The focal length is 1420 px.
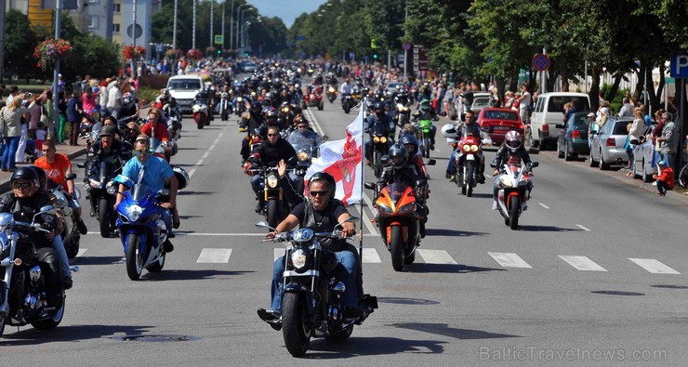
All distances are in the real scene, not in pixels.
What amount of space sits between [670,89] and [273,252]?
174 feet

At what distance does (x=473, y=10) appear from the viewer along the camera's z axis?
6812 cm

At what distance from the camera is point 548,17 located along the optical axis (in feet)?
157

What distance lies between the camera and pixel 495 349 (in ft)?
35.1

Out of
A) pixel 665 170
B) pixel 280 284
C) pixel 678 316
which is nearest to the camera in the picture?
pixel 280 284

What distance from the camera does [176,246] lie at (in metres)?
19.4

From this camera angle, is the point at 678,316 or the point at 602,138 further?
the point at 602,138

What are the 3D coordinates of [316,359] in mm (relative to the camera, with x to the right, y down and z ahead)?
(-198, 1269, 10250)

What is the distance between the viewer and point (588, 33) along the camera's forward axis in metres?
39.5

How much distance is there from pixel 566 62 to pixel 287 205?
131 feet

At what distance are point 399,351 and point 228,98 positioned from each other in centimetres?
6072

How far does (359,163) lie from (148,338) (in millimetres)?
2666

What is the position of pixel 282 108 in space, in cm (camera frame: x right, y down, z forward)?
(-154, -188, 3541)

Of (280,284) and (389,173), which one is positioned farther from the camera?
(389,173)

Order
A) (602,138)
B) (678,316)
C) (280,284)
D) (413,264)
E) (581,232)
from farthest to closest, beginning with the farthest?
1. (602,138)
2. (581,232)
3. (413,264)
4. (678,316)
5. (280,284)

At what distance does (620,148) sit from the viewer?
3816 centimetres

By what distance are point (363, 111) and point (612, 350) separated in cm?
364

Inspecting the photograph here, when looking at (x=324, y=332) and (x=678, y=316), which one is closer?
(x=324, y=332)

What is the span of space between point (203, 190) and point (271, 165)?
886 cm

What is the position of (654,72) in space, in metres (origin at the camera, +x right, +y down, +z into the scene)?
(15.43, -5.49, 70.44)

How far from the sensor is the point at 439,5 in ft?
252

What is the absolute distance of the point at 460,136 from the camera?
2936 centimetres

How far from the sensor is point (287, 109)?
34.9 meters
